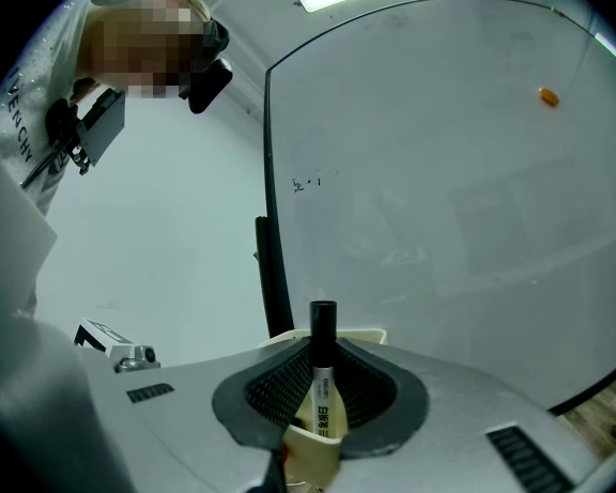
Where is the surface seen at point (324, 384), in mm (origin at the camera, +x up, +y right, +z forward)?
(-96, 10, 90)

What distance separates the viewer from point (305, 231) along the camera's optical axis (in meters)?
0.20

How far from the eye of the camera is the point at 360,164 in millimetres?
171

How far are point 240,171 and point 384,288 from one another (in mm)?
1876

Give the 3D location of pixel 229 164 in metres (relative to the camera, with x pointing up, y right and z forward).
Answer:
(0.855, -0.822, 1.516)

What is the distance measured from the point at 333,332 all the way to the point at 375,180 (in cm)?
15.4

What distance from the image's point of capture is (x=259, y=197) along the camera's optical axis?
1742 mm

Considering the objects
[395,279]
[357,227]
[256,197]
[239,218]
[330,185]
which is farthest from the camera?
[256,197]

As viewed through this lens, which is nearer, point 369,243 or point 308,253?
point 369,243

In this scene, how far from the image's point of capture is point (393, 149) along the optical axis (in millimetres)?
151

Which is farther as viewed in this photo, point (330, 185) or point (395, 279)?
point (330, 185)

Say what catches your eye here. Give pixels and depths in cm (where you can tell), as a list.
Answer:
- cream tray (318, 458)
- whiteboard marker (322, 347): 9.3 cm

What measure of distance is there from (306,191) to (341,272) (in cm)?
11.7

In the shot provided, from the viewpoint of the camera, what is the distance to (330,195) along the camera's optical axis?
190mm

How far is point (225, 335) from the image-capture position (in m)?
1.01

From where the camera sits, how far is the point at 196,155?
122.2cm

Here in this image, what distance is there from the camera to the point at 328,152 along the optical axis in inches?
7.90

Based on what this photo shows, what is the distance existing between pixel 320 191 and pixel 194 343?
1191mm
